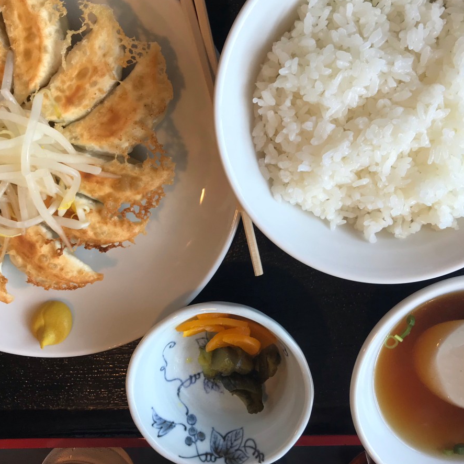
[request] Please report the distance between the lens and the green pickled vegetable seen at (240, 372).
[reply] 374 mm
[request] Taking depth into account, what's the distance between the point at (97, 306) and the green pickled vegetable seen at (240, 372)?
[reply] 98 mm
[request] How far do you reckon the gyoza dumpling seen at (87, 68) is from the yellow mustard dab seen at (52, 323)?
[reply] 153 mm
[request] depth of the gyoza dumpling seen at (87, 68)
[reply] 330 mm
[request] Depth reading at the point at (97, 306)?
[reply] 375 mm
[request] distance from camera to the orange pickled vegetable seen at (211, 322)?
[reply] 363 mm
